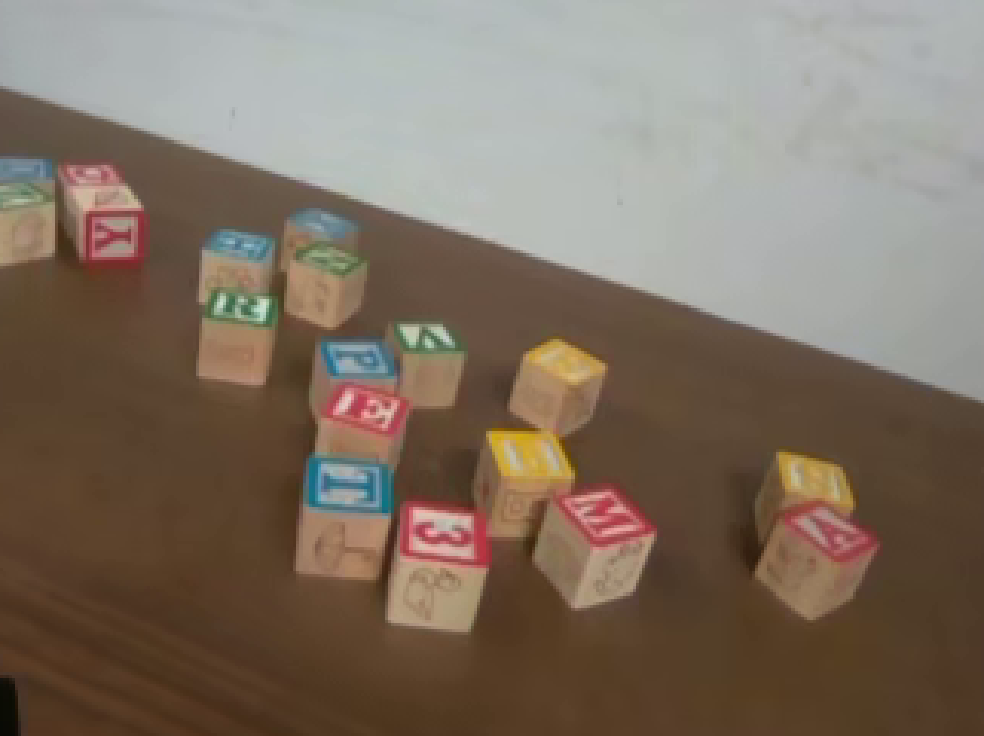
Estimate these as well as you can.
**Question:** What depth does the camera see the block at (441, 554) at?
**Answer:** In this image, the depth of the block at (441, 554) is roughly 330 millimetres.

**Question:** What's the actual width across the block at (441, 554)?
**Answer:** The block at (441, 554) has a width of 32 millimetres.

